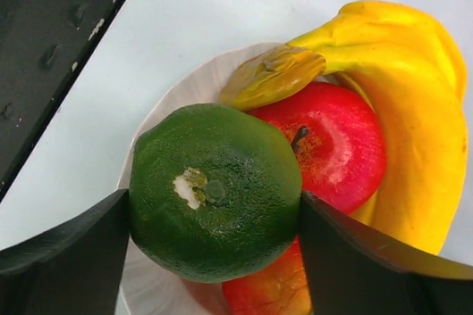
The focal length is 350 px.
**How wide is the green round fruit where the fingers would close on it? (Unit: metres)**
0.064 meters

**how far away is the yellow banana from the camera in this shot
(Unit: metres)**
0.164 meters

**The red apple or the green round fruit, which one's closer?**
the green round fruit

